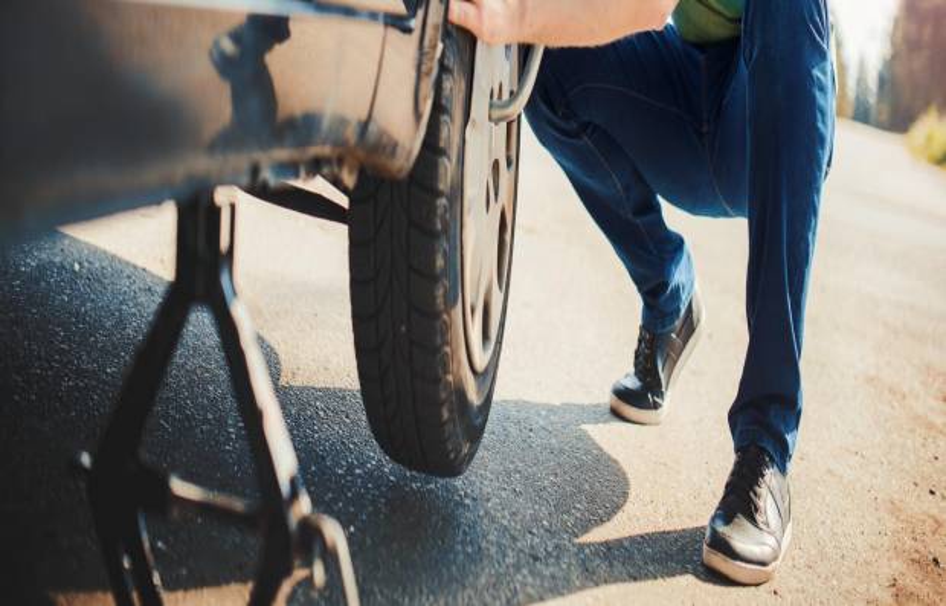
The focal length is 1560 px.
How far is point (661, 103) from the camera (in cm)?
208.7
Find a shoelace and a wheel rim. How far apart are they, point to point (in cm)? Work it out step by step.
Shoelace: at (746, 481), depth ≈ 179.1 cm
Wheel rim: at (489, 202), depth ≈ 171.9 cm
Offset in the image plane ≈ 43.5 cm
Depth offset = 179.1 − 171.9 = 7.2 cm
Straight-line distance = √(offset in the image plane² + depth offset²) = √(43.5² + 7.2²) = 44.1 cm
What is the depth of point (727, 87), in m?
2.030
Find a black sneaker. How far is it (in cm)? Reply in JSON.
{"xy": [749, 521], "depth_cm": 176.3}
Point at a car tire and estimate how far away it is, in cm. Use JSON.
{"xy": [431, 289], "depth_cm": 151.7}
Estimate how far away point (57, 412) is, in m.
1.670
